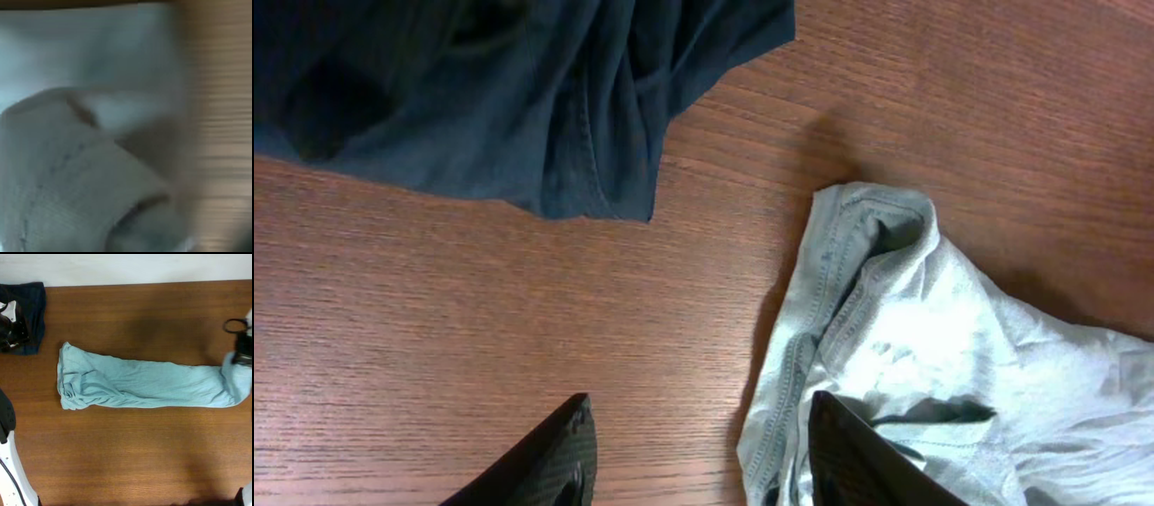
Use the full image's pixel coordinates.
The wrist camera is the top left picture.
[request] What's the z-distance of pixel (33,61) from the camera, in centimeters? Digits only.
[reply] 18.8
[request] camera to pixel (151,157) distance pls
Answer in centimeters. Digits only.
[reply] 20.0
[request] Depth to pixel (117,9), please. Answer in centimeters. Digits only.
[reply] 17.7
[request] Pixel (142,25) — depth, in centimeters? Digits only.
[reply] 17.8
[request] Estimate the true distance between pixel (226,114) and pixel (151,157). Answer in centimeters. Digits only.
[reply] 3.3
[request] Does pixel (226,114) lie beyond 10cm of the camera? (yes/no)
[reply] Yes.
